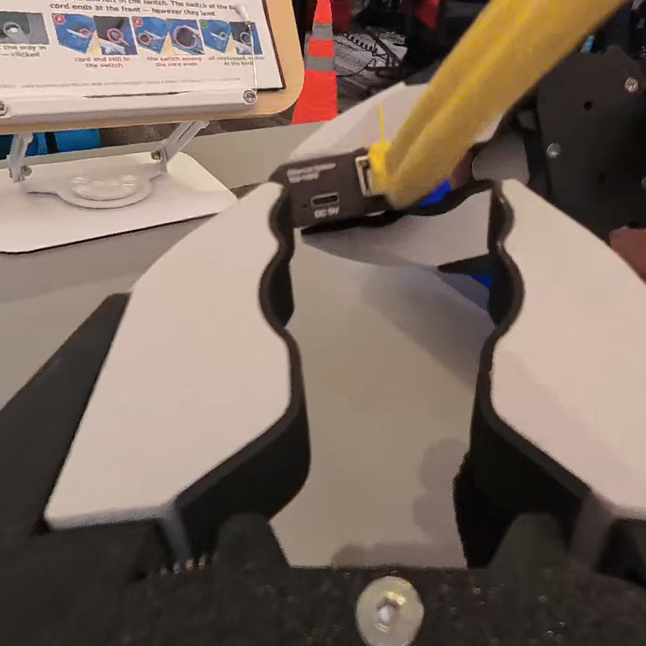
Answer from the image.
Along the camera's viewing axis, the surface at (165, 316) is 9 cm out.
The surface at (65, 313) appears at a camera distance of 44 cm.
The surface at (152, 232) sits 54 cm from the camera.
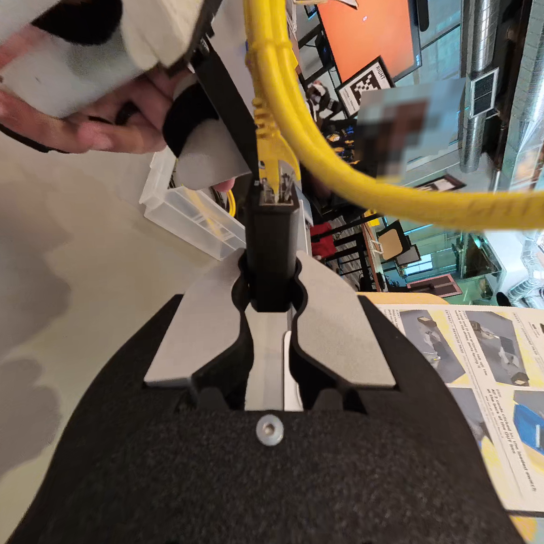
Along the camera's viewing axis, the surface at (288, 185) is 9 cm out.
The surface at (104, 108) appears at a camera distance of 14 cm.
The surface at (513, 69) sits 335 cm from the camera.
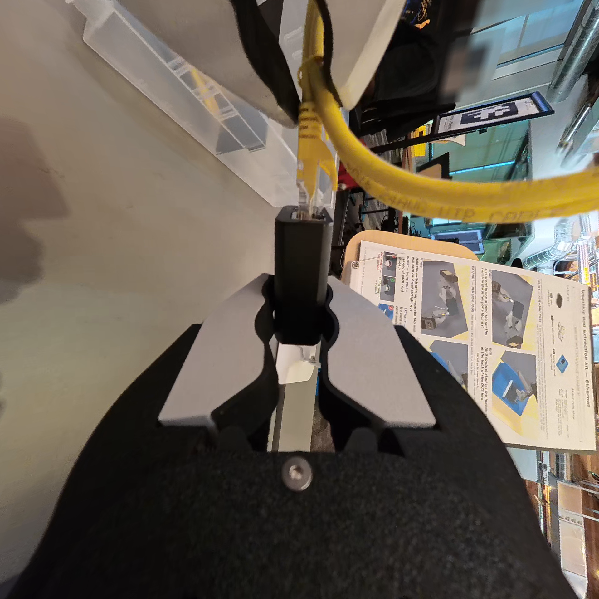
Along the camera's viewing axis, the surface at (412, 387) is 7 cm out.
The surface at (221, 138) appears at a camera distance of 28 cm.
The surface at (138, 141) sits 23 cm from the camera.
